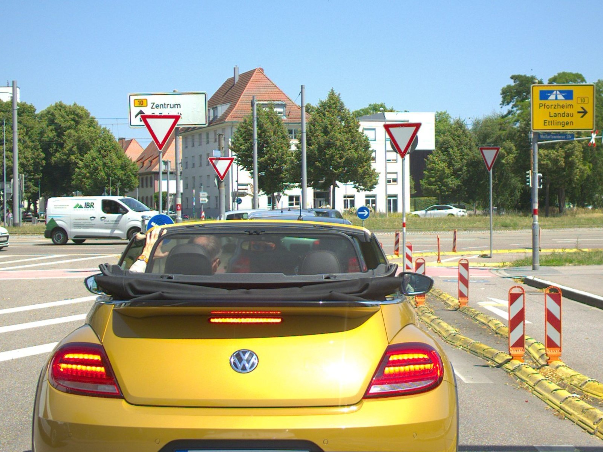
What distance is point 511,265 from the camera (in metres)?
32.8

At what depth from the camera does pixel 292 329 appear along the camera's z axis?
5.17 meters

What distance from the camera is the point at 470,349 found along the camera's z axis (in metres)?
13.9

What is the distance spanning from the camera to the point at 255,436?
4782mm

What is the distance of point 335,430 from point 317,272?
1557mm

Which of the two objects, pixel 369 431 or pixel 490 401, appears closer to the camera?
pixel 369 431

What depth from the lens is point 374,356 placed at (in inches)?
199

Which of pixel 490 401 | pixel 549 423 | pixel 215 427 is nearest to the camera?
pixel 215 427

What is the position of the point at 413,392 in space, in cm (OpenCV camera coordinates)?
(45, 65, 511)

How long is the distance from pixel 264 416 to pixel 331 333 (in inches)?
18.1

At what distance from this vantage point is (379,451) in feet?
16.1

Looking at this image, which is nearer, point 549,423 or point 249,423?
point 249,423

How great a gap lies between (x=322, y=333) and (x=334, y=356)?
144 millimetres

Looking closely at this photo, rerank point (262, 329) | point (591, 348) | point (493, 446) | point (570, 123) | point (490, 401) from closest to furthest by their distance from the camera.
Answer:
point (262, 329) → point (493, 446) → point (490, 401) → point (591, 348) → point (570, 123)

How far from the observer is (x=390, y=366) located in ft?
16.7

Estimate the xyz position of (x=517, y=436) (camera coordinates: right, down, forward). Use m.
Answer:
(1.44, 1.39, 8.59)

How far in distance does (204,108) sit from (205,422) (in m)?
25.8

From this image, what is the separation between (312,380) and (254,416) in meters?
0.26

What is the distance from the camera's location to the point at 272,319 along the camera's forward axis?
506 cm

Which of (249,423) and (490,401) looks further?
(490,401)

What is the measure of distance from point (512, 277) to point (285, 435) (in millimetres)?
23679

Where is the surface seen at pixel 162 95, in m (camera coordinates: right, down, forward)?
(-3.25, -3.03, 30.28)

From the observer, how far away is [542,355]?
13.0m
